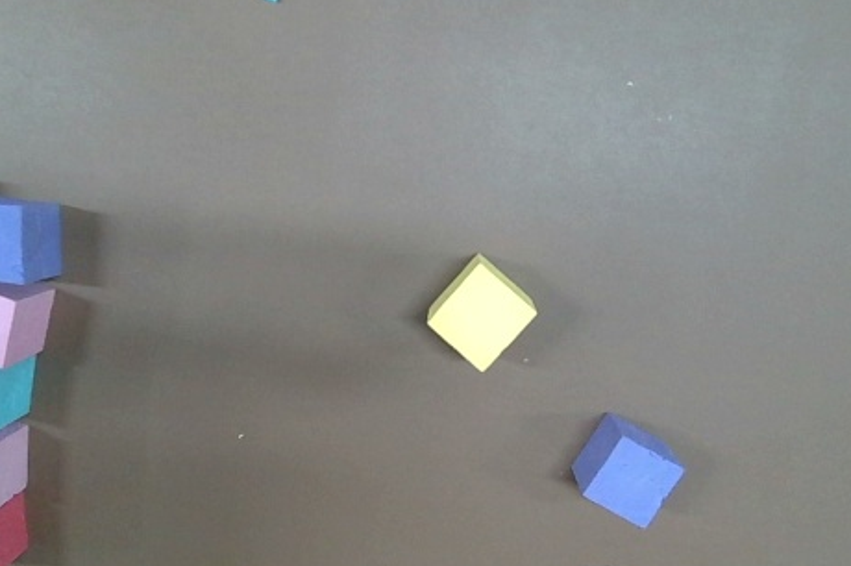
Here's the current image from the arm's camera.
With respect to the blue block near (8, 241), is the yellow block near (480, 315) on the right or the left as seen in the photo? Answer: right
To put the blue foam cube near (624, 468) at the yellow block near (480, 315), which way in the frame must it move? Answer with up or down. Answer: up
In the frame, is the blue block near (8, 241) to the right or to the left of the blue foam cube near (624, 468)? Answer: left
